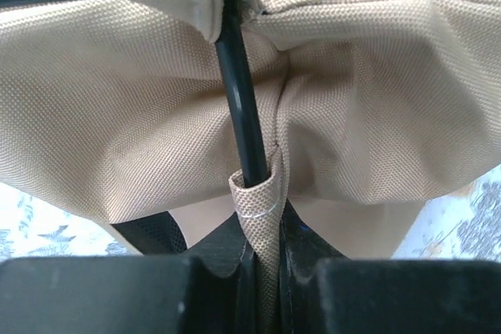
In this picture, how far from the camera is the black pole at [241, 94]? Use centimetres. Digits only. 7.3
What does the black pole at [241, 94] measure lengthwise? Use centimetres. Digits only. 3.9
